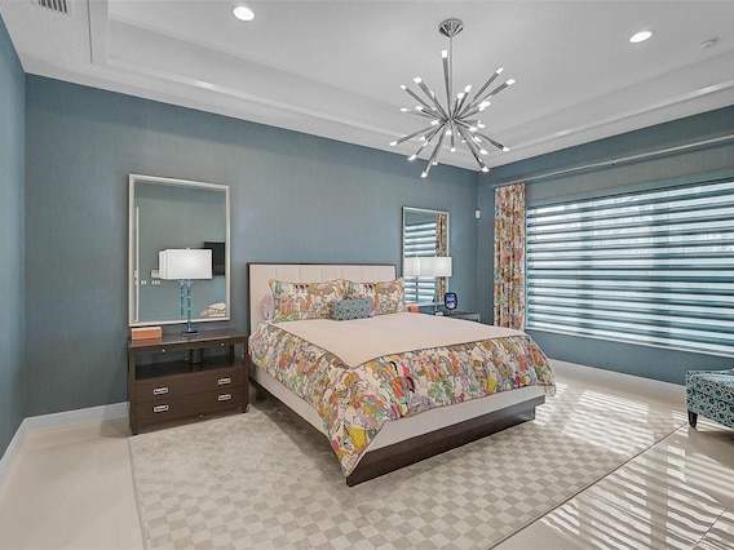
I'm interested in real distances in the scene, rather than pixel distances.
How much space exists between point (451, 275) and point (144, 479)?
14.4ft

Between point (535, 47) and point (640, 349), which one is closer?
point (535, 47)

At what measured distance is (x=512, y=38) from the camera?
309cm

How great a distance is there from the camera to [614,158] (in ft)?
14.9

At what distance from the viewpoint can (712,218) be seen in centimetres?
384

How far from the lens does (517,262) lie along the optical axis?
17.9 feet

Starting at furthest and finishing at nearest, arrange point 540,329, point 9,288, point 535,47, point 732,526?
point 540,329
point 535,47
point 9,288
point 732,526

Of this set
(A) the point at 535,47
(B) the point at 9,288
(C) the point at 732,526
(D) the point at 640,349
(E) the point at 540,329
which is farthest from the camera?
(E) the point at 540,329

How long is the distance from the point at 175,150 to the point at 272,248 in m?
1.32

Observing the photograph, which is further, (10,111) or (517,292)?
(517,292)

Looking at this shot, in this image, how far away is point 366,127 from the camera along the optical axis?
4.34m

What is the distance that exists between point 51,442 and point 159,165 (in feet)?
8.00

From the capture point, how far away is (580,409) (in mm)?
3641

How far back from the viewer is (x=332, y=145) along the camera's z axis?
4702 millimetres

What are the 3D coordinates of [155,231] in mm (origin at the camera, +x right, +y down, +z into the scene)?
(-1940, -398, 3582)

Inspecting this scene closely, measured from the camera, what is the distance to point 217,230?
3903mm

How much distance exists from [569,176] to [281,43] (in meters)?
3.83

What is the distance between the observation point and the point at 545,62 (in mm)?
3475

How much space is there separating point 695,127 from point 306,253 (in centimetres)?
426

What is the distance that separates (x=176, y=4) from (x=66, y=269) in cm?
226

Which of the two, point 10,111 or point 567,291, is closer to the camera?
point 10,111

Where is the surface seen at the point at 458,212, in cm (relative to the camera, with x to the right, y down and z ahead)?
(140, -97, 597)

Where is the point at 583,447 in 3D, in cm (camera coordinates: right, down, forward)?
(162, 129, 289)
